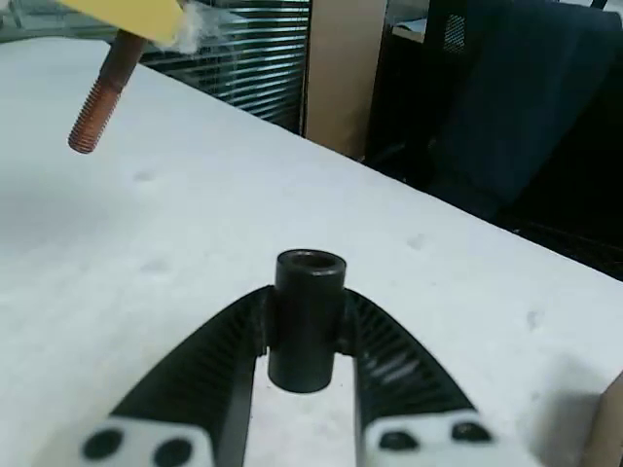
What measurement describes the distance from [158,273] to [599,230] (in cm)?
47.8

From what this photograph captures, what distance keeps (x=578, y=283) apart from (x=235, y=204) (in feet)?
0.949

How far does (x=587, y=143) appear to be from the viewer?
1.463 ft

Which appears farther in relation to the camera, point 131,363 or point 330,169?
point 330,169

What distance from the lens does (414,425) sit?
81mm

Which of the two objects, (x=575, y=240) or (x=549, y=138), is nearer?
(x=549, y=138)

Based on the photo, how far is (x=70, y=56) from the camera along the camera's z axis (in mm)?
580

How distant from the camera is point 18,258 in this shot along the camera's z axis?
0.944ft

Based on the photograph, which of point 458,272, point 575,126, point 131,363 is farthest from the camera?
point 575,126

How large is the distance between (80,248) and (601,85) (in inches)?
18.03

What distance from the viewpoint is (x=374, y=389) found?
91 mm

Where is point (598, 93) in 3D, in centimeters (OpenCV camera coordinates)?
(26.8, -12.2, 40.7)

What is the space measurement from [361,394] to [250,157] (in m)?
0.372

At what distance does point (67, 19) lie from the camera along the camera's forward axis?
60.1cm

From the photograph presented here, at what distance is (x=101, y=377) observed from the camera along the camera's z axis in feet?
0.765

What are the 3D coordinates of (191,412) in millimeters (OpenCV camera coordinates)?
(-22, 35, 84)

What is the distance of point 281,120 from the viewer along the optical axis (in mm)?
1113

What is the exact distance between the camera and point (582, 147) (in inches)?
17.71

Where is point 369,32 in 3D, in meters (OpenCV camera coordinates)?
(0.158, -0.493, 1.124)

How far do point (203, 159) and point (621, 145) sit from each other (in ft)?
1.343

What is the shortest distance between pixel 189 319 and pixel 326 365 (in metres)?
0.166

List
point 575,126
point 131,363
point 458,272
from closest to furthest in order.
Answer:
1. point 131,363
2. point 458,272
3. point 575,126
